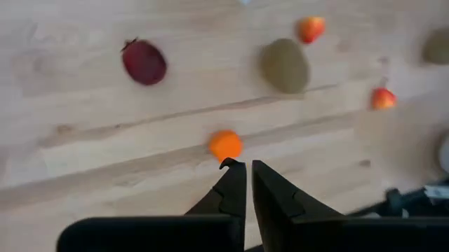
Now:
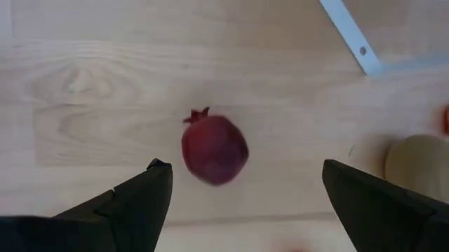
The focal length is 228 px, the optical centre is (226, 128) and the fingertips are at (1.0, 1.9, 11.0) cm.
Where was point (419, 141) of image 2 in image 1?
[280, 42]
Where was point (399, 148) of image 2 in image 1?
[268, 47]
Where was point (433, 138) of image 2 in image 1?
[288, 40]
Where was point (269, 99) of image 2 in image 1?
[180, 28]
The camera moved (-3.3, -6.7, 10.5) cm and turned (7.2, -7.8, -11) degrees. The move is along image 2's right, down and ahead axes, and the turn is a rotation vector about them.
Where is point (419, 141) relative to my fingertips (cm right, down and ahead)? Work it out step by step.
Same point in image 1: (280, 42)
Lens distortion: small
Corrected for the turn = (280, 42) rotated by (-7.2, 7.8, 11) degrees = (324, 85)
Parallax in x = 324 - 419 = -95 px
Pixels from centre = 324 - 226 = 98 px
Depth = (focal length * move right - pixels from centre * move ahead) / parallax = (228 * (-3.3) - 98 * 10.5) / (-95) = (-752.4 - 1029) / (-95) = -1781.4 / (-95) = 18.8 cm
Right of the camera ≈ 16.2 cm
Down from the camera ≈ 1.1 cm
From the fingertips = (right, down, depth) - fingertips = (16.2, 1.1, 18.8) - (1.0, 1.9, 11.0) = (15.2, -0.8, 7.8) cm
Would the fingertips close on that exact spot? no
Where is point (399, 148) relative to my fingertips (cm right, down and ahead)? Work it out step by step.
Same point in image 1: (268, 47)
Lens distortion: small
Corrected for the turn = (268, 47) rotated by (-7.2, 7.8, 11) degrees = (311, 88)
Parallax in x = 311 - 399 = -88 px
Pixels from centre = 311 - 226 = 85 px
Depth = (focal length * move right - pixels from centre * move ahead) / parallax = (228 * (-3.3) - 85 * 10.5) / (-88) = (-752.4 - 892.5) / (-88) = -1644.9 / (-88) = 18.7 cm
Right of the camera ≈ 14.5 cm
Down from the camera ≈ 1.6 cm
From the fingertips = (right, down, depth) - fingertips = (14.5, 1.6, 18.7) - (1.0, 1.9, 11.0) = (13.5, -0.3, 7.7) cm
Would the fingertips close on that exact spot? no
